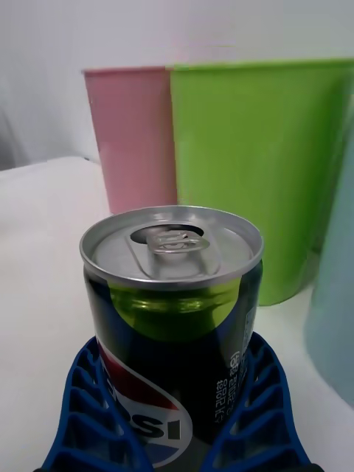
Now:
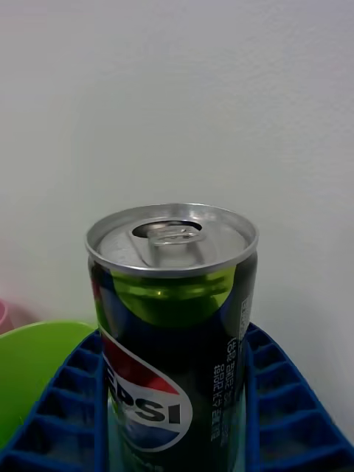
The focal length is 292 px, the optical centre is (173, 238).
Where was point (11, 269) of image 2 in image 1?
[212, 30]
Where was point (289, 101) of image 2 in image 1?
out of view
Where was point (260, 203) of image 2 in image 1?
out of view
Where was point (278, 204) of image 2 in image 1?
out of view
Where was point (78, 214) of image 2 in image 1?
out of view
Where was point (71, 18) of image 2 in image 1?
out of view
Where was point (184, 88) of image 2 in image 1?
out of view
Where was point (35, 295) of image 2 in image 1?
[232, 59]
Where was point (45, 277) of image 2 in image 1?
[256, 29]
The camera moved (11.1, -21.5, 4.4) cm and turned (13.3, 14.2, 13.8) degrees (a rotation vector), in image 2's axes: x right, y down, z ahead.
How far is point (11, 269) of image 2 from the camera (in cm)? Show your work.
Match in image 1: (212, 30)
Lens distortion: too large to triangulate
Depth by eye: about 38.1 cm
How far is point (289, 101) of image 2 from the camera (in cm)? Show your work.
Match in image 1: out of view, so can't triangulate
Depth by eye: about 16.7 cm
